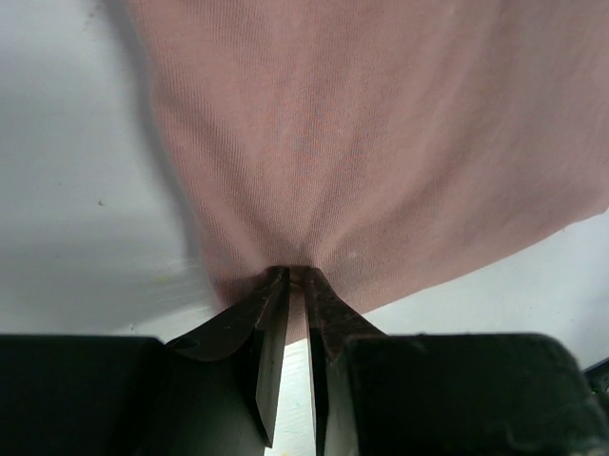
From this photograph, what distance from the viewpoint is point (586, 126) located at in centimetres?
21.6

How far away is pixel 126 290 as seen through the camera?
0.124 metres

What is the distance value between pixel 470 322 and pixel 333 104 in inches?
6.84

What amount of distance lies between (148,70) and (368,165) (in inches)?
3.61

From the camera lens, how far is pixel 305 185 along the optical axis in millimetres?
149

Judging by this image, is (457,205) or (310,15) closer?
(310,15)

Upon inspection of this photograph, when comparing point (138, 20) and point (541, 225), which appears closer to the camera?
point (138, 20)

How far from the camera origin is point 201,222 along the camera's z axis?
0.124m

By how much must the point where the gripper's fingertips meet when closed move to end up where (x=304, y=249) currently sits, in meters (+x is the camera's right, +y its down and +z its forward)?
(0.005, -0.009, 0.008)

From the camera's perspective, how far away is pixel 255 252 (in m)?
0.144

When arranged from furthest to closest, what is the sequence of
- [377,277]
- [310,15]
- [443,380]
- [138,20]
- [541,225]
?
[541,225] → [377,277] → [310,15] → [138,20] → [443,380]

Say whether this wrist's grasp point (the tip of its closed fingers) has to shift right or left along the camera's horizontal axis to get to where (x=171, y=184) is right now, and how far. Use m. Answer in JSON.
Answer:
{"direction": "left", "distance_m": 0.036}

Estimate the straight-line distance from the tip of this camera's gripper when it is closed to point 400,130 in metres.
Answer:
0.076

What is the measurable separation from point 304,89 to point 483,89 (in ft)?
0.311

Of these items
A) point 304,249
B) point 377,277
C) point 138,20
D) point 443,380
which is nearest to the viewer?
point 443,380

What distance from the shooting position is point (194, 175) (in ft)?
0.390

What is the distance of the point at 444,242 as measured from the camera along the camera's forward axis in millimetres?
200

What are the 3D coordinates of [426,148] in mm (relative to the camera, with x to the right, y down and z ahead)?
(56, -39, 173)

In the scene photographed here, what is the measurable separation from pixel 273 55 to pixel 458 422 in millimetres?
122

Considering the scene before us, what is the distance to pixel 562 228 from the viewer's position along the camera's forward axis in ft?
0.797

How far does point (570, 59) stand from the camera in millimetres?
190

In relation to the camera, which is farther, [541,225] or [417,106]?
[541,225]

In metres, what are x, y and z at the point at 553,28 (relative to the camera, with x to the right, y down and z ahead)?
(0.118, -0.098, 0.176)

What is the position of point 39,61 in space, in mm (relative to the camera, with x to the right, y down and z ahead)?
(-64, -41, 88)

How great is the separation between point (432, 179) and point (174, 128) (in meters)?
0.122

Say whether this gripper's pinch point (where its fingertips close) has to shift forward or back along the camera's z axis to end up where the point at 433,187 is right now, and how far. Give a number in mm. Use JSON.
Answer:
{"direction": "forward", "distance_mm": 33}

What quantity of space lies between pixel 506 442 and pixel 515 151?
207 millimetres
